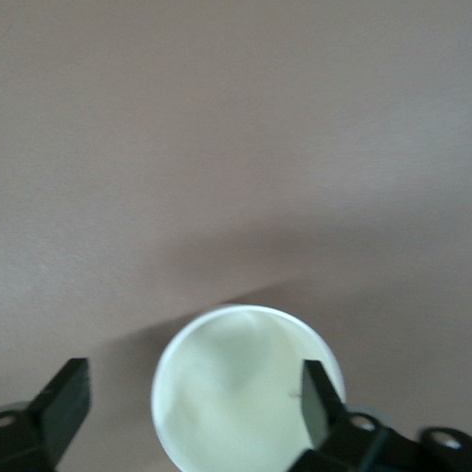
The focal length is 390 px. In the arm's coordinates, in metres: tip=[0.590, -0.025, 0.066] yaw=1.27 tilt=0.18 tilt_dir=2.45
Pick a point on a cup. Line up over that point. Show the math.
Cup: at (226, 389)
Where the gripper would land: (194, 352)
Error right in the image ≈ 0.017 m
Error up in the image ≈ -0.022 m
Image right, in the arm's axes = (cos(yaw), sin(yaw)) = (cos(1.27), sin(1.27)) = (0.296, 0.955)
Image up, in the arm's axes = (-sin(yaw), cos(yaw)) = (-0.955, 0.296)
Move = error right * image right + error up * image up = 0.017 * (0.296, 0.955) + (-0.022) * (-0.955, 0.296) = (0.026, 0.010) m
Goal = tip + move = (0.590, -0.025) + (0.026, 0.010) = (0.616, -0.015) m
Length of the move = sqrt(0.026^2 + 0.010^2) = 0.028 m
Lined up to begin with (within 0.02 m)? 0.028 >= 0.02, so no
